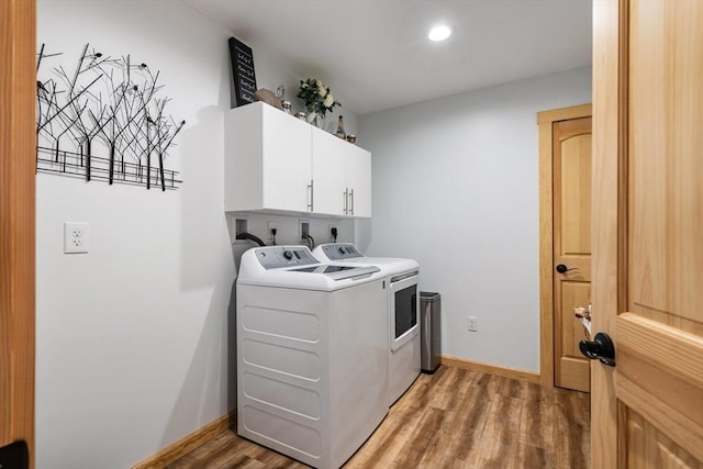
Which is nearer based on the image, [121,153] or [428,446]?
[121,153]

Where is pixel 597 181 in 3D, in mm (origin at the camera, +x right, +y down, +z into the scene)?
(576, -124, 786)

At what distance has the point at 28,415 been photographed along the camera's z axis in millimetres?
414

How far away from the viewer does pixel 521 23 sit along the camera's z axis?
1997 mm

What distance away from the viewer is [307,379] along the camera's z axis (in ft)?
5.47

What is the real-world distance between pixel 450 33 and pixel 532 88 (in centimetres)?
103

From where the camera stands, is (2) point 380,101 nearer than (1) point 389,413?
No

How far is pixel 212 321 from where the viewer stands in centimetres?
195

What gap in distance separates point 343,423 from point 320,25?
223 cm

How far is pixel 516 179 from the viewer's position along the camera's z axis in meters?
2.72

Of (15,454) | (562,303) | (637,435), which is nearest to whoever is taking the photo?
(15,454)

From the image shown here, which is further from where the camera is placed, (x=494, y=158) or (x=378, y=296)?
(x=494, y=158)

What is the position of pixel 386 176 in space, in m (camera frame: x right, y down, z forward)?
(0.34, -0.58, 3.32)

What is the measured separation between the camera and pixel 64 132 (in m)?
1.36

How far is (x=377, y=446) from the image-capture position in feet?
6.08

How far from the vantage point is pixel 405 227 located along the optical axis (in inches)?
126

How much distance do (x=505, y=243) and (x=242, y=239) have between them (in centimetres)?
207

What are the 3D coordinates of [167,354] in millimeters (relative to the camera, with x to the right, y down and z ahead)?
(-941, 612, 1712)

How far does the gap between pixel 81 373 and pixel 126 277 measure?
0.42 m

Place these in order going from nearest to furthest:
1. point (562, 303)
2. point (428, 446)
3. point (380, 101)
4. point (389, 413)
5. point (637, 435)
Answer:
point (637, 435)
point (428, 446)
point (389, 413)
point (562, 303)
point (380, 101)

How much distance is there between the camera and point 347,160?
2.65 m

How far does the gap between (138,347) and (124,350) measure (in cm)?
6

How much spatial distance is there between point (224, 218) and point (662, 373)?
196 centimetres
